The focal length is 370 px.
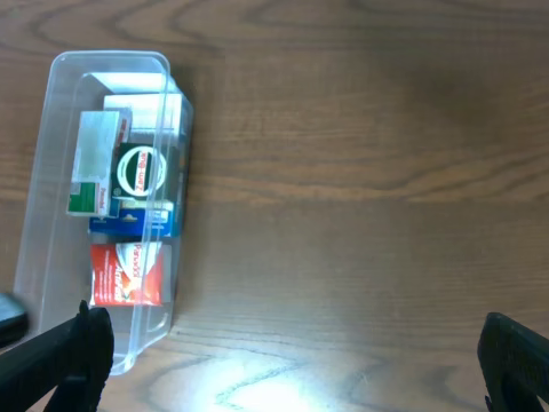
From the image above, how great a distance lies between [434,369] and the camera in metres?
0.392

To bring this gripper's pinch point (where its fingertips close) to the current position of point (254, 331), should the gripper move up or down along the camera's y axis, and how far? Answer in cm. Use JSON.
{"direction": "down", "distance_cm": 10.9}

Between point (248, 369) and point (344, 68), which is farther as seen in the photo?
point (344, 68)

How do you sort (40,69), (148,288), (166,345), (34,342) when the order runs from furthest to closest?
(40,69) → (166,345) → (148,288) → (34,342)

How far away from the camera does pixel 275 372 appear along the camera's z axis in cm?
41.9

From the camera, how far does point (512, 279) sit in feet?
1.278

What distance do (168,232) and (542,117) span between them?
0.447 m

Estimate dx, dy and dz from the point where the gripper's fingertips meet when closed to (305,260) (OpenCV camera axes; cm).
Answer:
(3.2, 2.8, 33.4)

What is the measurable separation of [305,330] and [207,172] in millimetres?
221

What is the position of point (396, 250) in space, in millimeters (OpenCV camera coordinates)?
(139, 50, 414)

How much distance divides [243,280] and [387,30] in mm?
352

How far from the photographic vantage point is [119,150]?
1.388 ft

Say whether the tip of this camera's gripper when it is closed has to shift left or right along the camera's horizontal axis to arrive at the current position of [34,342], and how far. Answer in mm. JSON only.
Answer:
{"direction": "left", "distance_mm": 54}

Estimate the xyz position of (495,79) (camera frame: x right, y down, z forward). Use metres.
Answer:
(0.261, -0.149, 0.420)

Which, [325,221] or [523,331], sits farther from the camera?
[325,221]

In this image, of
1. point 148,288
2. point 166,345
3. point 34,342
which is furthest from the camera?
point 166,345

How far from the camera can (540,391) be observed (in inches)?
2.74

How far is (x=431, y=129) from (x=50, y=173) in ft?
1.395

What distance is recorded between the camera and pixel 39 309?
39.8 cm

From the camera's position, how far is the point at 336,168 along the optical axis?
0.437 m

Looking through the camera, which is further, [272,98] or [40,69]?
[40,69]

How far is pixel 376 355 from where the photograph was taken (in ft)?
1.323

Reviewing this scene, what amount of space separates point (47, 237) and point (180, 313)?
0.164m

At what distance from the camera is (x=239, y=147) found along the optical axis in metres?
0.459

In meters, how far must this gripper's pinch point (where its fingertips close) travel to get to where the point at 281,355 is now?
0.352

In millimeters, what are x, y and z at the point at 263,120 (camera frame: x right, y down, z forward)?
(-13, -105, 459)

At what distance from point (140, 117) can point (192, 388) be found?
12.67 inches
